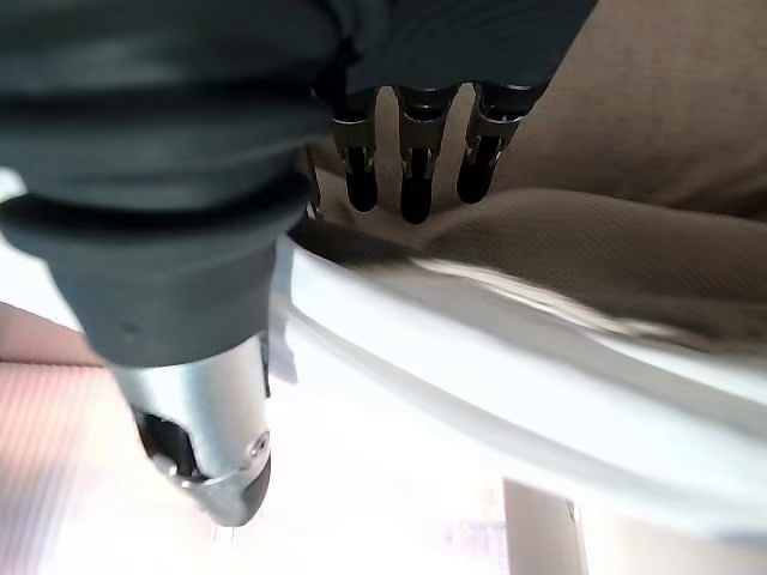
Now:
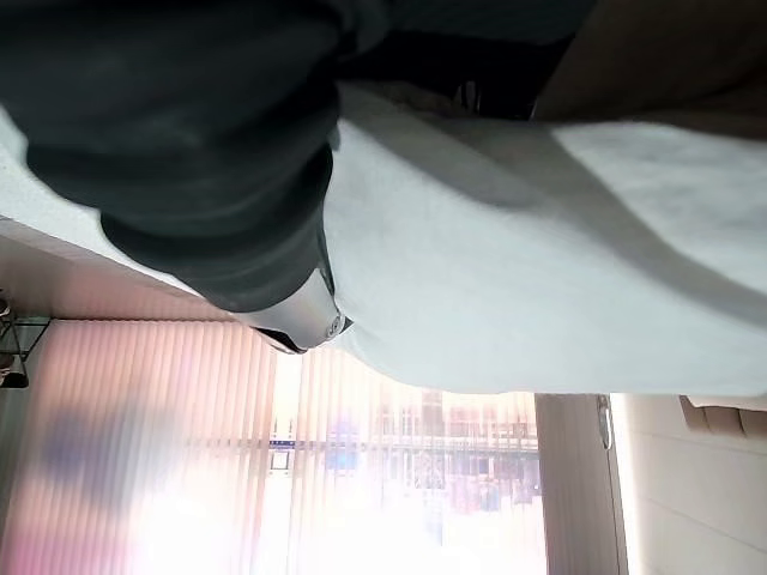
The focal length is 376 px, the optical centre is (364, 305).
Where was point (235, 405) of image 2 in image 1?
hidden
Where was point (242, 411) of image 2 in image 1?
hidden
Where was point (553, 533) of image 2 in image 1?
out of view
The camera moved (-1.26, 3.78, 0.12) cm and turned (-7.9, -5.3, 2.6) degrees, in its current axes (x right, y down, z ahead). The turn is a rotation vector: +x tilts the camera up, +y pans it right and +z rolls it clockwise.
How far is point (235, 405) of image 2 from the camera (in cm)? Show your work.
In image 1: hidden, so can't triangulate
Depth ≈ 203.3 cm
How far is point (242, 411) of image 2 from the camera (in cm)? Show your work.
In image 1: hidden, so can't triangulate
Depth ≈ 201.9 cm
